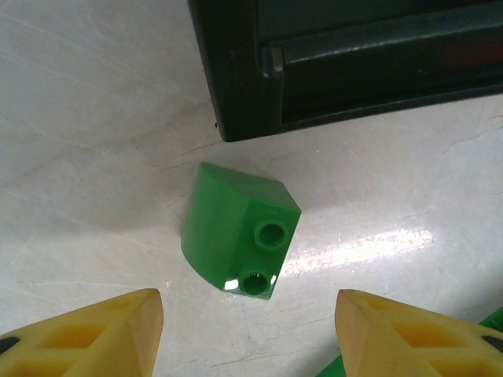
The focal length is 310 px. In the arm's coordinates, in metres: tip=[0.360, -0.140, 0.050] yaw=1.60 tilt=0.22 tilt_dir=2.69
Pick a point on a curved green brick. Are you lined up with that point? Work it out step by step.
Curved green brick: pixel (240, 239)
Where the gripper would land: (240, 257)
Error right in the image ≈ -0.002 m
Error up in the image ≈ 0.023 m
Image right, in the arm's axes = (cos(yaw), sin(yaw)) = (cos(1.60), sin(1.60)) = (-0.029, 1.000)
Image up, in the arm's axes = (-sin(yaw), cos(yaw)) = (-1.000, -0.029)
Move = error right * image right + error up * image up = -0.002 * (-0.029, 1.000) + 0.023 * (-1.000, -0.029) = (-0.023, -0.003) m
Goal = tip + move = (0.360, -0.140) + (-0.023, -0.003) = (0.337, -0.143) m
Distance to move = sqrt((-0.023)^2 + (-0.003)^2) = 0.023 m
Lined up (within 0.02 m)? 0.023 >= 0.02, so no
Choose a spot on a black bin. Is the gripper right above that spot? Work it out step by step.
Black bin: pixel (354, 63)
Where the gripper would land: (240, 257)
Error right in the image ≈ 0.021 m
Error up in the image ≈ 0.066 m
Image right, in the arm's axes = (cos(yaw), sin(yaw)) = (cos(1.60), sin(1.60)) = (-0.029, 1.000)
Image up, in the arm's axes = (-sin(yaw), cos(yaw)) = (-1.000, -0.029)
Move = error right * image right + error up * image up = 0.021 * (-0.029, 1.000) + 0.066 * (-1.000, -0.029) = (-0.067, 0.019) m
Goal = tip + move = (0.360, -0.140) + (-0.067, 0.019) = (0.293, -0.121) m
Distance to move = sqrt((-0.067)^2 + 0.019^2) = 0.070 m
Lined up (within 0.02 m)? 0.070 >= 0.02, so no
